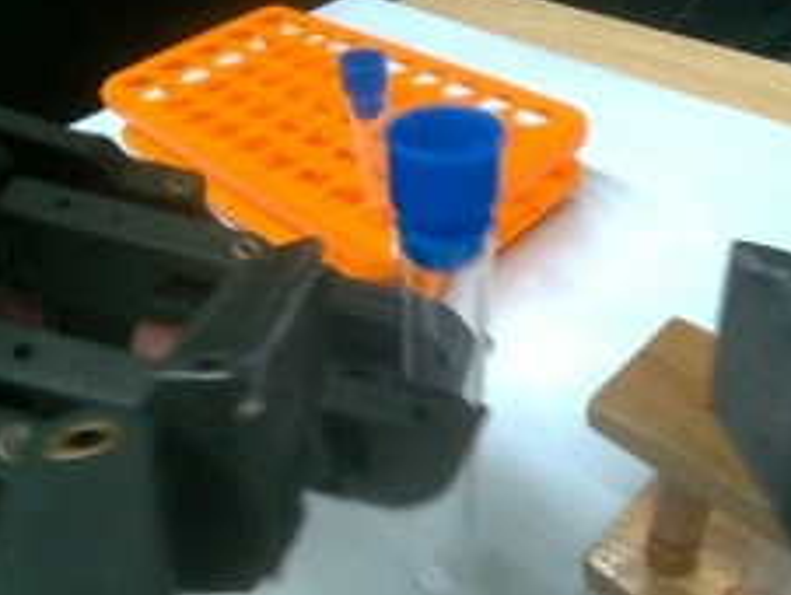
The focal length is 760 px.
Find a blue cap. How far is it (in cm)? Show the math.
Position in the image: (446, 138)
Edges: (444, 106), (444, 267)
Apparent size = 267 − 106 = 161 px
True size ≈ 2.4 cm
Depth = focal length × true size ÷ apparent size = 760 × 2.4 ÷ 161 = 11.3 cm
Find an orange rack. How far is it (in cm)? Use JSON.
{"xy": [232, 110], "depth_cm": 37.4}
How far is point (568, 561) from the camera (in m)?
0.229
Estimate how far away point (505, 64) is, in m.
0.477
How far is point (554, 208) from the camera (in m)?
0.360
